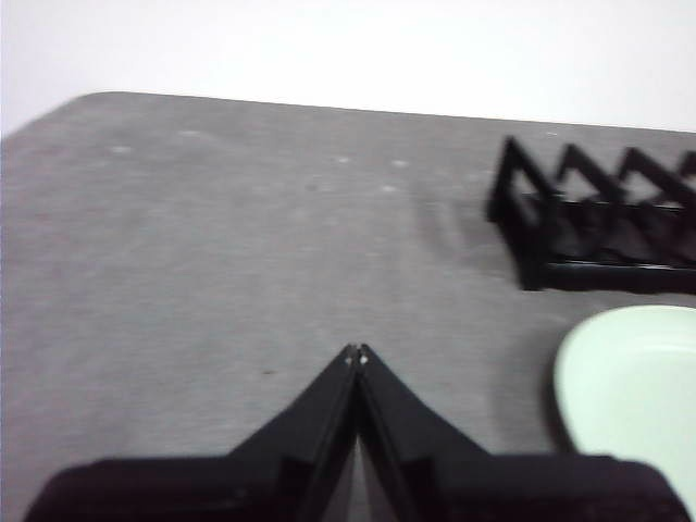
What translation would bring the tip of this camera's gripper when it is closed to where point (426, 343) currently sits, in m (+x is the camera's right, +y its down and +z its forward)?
(0.045, 0.025, 0.179)

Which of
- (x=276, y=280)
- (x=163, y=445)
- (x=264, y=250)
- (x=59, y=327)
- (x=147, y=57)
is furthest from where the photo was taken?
(x=147, y=57)

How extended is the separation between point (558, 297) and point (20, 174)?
0.49m

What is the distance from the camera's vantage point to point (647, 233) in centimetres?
41.7

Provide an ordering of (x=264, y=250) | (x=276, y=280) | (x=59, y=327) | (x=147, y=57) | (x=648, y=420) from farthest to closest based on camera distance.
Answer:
(x=147, y=57) → (x=264, y=250) → (x=276, y=280) → (x=59, y=327) → (x=648, y=420)

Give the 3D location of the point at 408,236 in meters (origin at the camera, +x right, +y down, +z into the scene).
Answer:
(0.044, -0.021, 0.421)

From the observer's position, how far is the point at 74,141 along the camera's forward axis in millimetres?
544

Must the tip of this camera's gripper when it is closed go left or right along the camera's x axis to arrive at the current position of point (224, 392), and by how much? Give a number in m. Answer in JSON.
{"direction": "left", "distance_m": 0.072}

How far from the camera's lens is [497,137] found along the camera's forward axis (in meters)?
0.65

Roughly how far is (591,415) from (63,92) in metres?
0.76

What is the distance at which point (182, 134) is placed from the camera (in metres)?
0.58

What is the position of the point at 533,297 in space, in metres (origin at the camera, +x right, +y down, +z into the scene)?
(0.129, 0.026, 0.361)

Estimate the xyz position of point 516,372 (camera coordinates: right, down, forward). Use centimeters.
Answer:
(9.6, 6.7, 29.7)

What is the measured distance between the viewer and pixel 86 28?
65.6cm

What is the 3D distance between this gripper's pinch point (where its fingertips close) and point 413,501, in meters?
0.07

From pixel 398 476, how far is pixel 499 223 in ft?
1.28

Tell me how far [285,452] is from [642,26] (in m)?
0.78

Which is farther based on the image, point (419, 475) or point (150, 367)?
point (150, 367)

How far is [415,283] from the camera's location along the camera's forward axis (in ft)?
1.20

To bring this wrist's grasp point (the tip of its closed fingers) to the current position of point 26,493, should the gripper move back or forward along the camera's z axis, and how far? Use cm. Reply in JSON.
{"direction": "forward", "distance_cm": 8.3}

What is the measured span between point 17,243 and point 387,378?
1.229ft

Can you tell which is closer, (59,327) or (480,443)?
(480,443)

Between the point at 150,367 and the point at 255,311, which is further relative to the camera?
the point at 255,311

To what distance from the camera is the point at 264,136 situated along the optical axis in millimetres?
596

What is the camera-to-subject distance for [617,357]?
30.0 cm

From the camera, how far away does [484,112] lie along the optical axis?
0.72 metres

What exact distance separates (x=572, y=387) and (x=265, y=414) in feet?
0.54
